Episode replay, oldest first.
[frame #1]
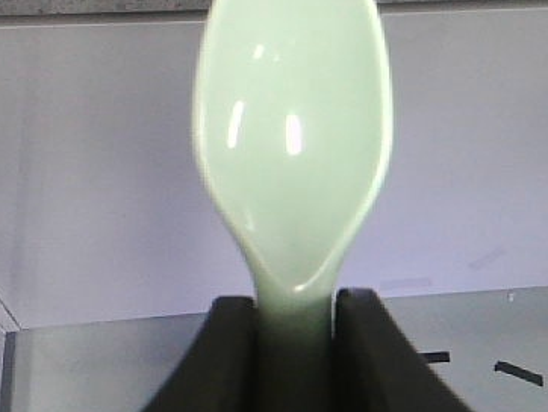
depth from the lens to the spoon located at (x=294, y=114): 5 inches
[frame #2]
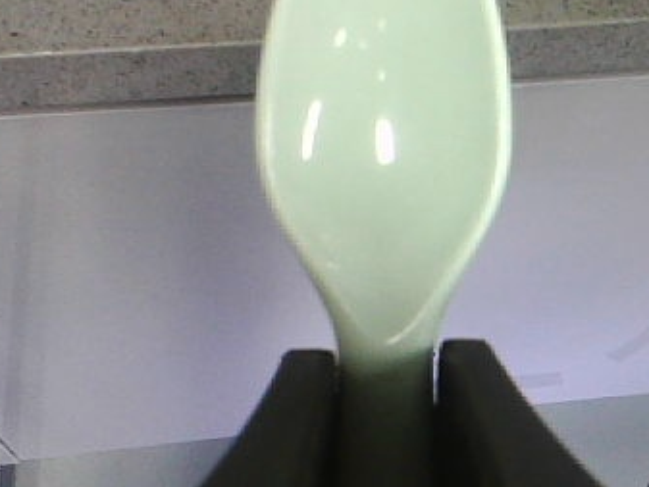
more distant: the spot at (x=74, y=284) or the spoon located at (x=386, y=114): The spot at (x=74, y=284)
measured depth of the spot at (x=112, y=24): 17 inches
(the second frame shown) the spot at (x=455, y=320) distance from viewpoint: 32 inches
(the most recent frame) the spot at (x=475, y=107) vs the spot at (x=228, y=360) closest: The spot at (x=475, y=107)
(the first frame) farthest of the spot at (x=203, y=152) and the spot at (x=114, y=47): The spot at (x=114, y=47)
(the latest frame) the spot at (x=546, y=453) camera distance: 4 inches
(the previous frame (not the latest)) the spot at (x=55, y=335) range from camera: 47 inches
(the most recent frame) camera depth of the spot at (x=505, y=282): 30 inches
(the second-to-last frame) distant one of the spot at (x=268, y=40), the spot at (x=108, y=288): The spot at (x=108, y=288)
